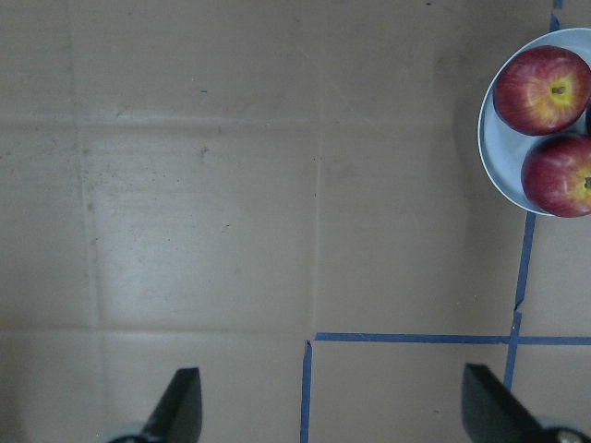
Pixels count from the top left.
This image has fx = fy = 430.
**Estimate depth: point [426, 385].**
Point [426, 385] sits about 50.3 cm away.

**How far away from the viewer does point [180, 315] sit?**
48.5 cm from the camera.

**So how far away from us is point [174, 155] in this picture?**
44.9 cm from the camera.

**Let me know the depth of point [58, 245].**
Around 46.8 cm.

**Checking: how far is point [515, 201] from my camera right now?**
43.6 cm, roughly.

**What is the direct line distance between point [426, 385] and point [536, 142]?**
Roughly 29.8 cm in a straight line.

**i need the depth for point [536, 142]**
It's roughly 43.7 cm from the lens.

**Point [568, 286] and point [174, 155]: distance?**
Just about 45.9 cm.

